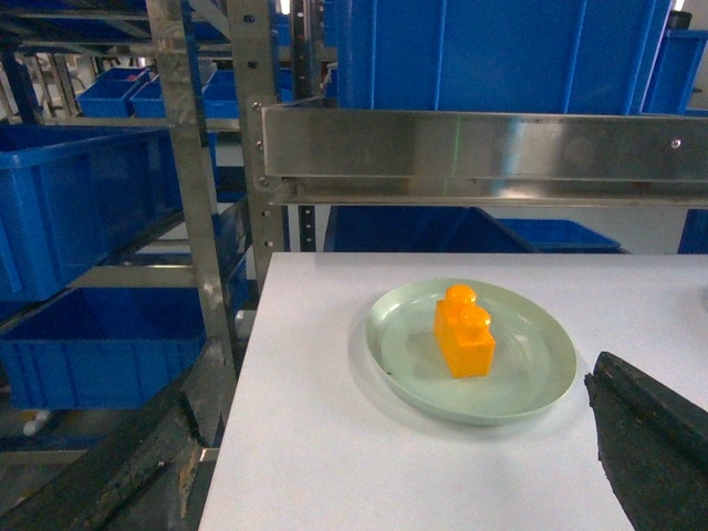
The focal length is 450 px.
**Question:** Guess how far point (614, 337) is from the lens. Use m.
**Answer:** 0.427

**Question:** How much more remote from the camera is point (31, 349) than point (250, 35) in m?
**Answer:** 0.351

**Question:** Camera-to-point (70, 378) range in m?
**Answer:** 0.917

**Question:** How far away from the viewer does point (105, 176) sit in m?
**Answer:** 0.659

